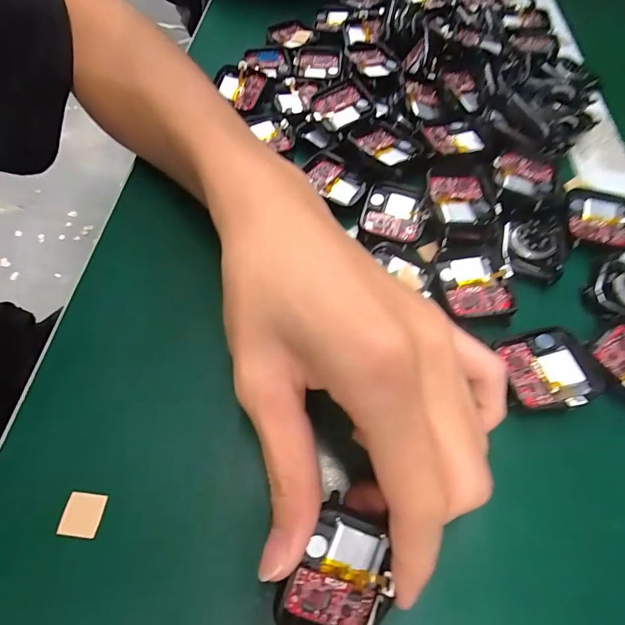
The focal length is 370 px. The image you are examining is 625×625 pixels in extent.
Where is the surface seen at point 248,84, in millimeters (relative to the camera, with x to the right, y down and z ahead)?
(-48, -171, 277)

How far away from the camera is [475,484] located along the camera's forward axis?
122 mm

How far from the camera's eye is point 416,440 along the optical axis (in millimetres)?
107

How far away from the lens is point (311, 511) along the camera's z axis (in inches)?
4.89

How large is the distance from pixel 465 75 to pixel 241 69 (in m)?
0.163

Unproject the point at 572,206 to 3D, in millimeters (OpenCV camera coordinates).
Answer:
(157, -64, 224)

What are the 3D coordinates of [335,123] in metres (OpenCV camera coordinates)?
(0.016, -0.129, 0.253)

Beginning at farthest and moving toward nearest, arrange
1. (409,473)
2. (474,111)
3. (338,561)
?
(474,111) → (338,561) → (409,473)

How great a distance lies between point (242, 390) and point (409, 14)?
322mm

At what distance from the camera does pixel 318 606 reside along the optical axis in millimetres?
129

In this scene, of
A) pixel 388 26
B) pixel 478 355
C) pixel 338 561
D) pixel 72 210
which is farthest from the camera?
pixel 72 210

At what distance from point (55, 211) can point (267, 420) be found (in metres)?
1.439

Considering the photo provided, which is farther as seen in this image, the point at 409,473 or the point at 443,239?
the point at 443,239

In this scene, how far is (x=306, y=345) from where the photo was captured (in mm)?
121

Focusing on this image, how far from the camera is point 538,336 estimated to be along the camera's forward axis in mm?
181

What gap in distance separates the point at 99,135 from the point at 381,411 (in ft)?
5.408

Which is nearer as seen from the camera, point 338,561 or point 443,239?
point 338,561

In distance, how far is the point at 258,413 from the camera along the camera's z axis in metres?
0.133

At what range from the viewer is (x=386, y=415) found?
0.106 m

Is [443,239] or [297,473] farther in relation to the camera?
[443,239]

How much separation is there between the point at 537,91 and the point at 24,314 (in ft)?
1.654

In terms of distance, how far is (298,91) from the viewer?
27.6cm

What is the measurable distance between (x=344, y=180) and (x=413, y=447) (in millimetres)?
178
